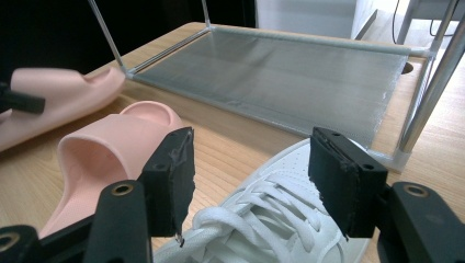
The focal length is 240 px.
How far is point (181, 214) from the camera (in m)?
0.08
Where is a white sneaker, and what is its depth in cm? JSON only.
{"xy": [229, 239], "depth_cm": 14.6}
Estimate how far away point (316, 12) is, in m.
1.59
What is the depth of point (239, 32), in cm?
56.3
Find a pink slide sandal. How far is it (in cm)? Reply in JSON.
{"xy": [76, 94], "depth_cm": 34.9}
